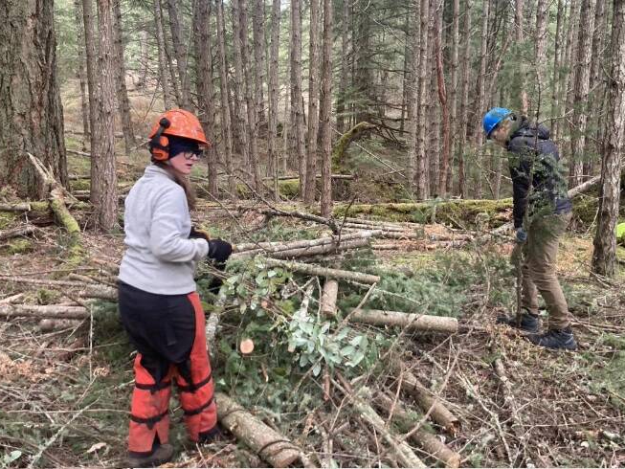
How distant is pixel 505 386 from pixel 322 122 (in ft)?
20.8

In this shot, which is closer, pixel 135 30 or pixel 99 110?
pixel 99 110

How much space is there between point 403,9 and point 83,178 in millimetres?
17916

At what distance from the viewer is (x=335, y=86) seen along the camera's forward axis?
26.2 meters

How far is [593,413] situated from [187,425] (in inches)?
121

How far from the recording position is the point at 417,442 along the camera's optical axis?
3.44 meters

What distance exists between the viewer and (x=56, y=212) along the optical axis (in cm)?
740

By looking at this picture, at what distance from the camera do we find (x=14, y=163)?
7.82 meters

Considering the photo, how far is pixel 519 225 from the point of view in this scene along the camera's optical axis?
187 inches

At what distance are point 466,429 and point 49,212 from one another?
6712mm

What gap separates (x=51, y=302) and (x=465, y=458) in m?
3.92

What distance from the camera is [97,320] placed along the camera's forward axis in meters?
4.14

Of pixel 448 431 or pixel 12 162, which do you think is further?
pixel 12 162

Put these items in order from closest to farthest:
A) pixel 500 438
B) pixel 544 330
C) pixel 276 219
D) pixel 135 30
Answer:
1. pixel 500 438
2. pixel 544 330
3. pixel 276 219
4. pixel 135 30

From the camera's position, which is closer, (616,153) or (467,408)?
(467,408)

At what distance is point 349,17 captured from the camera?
22524 millimetres

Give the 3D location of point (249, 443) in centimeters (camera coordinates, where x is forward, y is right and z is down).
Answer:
(309, -40, 131)

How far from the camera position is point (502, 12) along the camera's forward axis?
21353 millimetres

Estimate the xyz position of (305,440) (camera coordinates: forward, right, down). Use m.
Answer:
(3.20, -0.04, 1.34)

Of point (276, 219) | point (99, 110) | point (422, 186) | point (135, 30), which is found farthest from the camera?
point (135, 30)

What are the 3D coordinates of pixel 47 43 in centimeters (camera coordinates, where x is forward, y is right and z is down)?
(797, -431, -310)

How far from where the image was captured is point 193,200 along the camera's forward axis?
326 centimetres

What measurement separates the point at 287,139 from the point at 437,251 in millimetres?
19005
